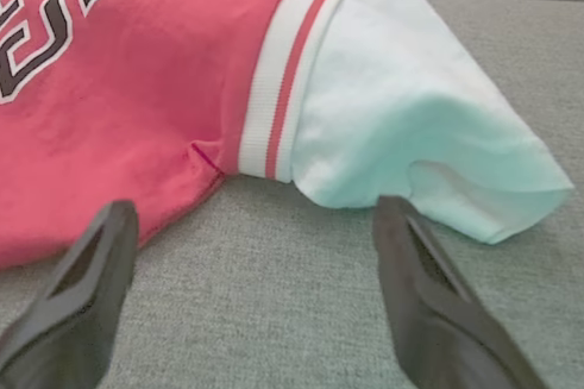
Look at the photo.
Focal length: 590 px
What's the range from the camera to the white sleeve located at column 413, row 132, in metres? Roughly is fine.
Around 0.17m.

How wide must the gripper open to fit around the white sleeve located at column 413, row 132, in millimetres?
Around 61mm.

